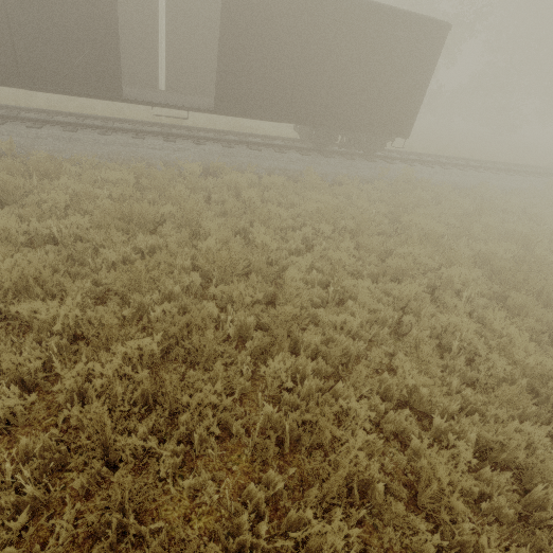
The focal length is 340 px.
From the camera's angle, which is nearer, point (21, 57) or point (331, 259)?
point (331, 259)

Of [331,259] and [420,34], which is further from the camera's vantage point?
[420,34]

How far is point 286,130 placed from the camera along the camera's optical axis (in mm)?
20005

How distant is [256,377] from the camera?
14.9 feet

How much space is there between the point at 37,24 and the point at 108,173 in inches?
165

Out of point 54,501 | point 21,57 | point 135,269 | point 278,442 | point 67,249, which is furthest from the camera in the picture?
point 21,57

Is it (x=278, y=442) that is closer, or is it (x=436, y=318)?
(x=278, y=442)

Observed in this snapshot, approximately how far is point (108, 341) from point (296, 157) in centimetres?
1100

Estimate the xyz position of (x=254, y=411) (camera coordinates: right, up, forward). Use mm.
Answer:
(-276, -1667, 4092)

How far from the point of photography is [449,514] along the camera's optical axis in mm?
3516

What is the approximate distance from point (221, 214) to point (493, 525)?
7.71 metres

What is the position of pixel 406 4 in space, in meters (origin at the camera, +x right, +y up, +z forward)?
(9.22, 19.46, 25.82)

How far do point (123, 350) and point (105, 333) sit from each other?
391 mm

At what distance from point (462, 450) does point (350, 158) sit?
12.7 metres

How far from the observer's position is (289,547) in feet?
9.06

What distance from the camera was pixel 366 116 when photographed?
13078mm

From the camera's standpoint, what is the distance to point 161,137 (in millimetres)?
12150

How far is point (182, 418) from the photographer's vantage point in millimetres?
3257

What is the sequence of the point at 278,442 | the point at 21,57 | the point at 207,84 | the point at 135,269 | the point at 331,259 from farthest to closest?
the point at 207,84 > the point at 21,57 > the point at 331,259 > the point at 135,269 > the point at 278,442

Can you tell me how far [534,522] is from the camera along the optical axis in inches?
138

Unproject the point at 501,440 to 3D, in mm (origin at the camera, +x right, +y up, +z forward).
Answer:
(2577, -1890, 3967)

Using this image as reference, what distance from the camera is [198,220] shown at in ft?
25.3
